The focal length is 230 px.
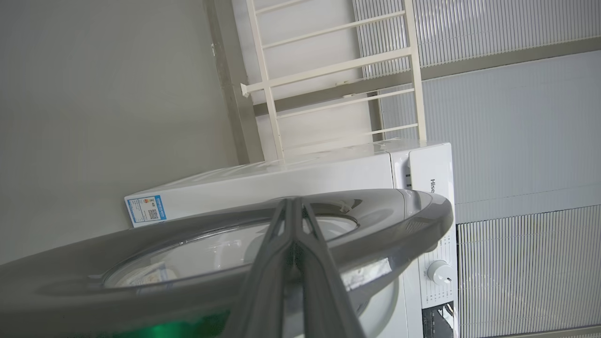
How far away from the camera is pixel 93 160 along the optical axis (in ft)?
1.67

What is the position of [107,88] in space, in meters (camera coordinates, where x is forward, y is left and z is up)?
(0.559, 0.486, 0.194)

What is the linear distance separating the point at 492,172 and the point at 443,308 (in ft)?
2.94

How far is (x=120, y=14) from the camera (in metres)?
0.61

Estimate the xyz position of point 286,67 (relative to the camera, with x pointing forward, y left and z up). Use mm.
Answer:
(1114, 66, 474)

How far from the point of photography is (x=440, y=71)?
1.03m

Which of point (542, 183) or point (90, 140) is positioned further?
point (542, 183)

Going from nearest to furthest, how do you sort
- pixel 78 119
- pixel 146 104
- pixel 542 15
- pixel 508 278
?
1. pixel 78 119
2. pixel 146 104
3. pixel 542 15
4. pixel 508 278

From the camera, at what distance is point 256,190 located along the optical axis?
48.1cm

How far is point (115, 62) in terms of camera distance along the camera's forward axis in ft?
1.92

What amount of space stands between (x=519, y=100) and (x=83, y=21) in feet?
5.27

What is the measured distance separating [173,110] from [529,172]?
5.222 feet

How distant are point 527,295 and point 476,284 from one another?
1.021 feet

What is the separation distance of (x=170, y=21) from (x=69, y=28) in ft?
1.29

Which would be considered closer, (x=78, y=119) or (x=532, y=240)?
(x=78, y=119)

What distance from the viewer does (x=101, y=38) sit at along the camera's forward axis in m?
0.55

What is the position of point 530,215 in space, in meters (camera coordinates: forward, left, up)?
(1.114, -1.178, -0.261)

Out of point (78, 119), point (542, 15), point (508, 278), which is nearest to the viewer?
point (78, 119)

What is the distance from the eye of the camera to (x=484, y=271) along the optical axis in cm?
120.5

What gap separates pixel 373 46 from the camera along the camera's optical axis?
1.03 meters

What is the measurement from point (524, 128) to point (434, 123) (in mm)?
412

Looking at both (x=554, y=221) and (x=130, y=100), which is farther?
(x=554, y=221)

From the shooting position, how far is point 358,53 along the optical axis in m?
1.05
